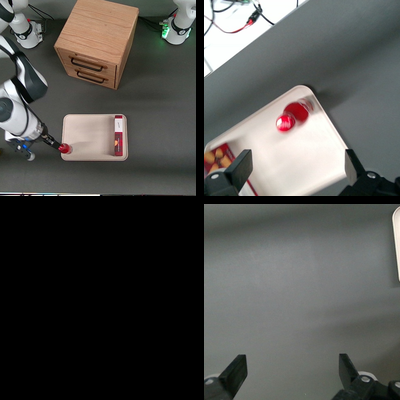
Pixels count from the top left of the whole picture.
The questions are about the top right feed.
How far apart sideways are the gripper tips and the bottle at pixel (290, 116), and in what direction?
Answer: 0.019 m to the left
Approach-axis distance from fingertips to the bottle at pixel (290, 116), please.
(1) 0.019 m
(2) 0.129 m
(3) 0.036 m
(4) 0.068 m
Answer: 2
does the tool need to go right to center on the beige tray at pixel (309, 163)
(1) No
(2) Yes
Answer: 2
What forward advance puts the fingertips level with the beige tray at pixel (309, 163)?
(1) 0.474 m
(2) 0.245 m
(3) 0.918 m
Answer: 2
